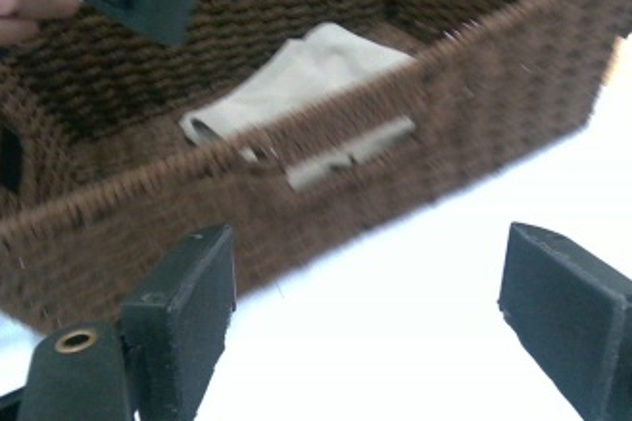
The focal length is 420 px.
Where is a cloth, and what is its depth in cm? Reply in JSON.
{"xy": [323, 62], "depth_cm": 39.2}
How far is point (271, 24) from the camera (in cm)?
40.7
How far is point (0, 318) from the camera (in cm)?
28.8
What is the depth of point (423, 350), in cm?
22.3
